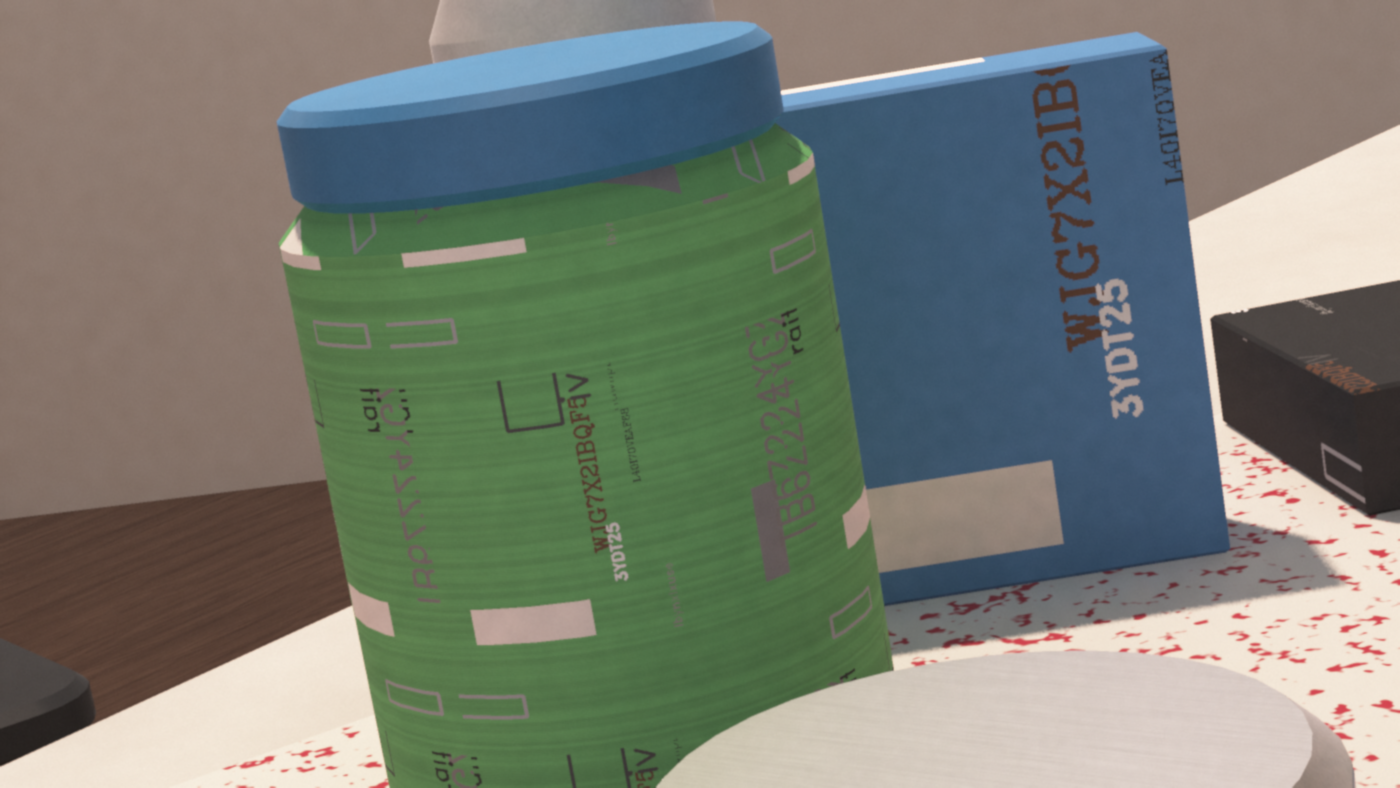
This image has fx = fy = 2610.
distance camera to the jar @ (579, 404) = 36.3cm
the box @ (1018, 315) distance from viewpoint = 46.9cm
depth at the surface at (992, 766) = 30.1cm
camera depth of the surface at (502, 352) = 36.2cm
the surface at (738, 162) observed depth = 37.3cm
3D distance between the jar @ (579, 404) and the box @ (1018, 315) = 13.0cm
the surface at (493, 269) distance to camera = 35.9cm
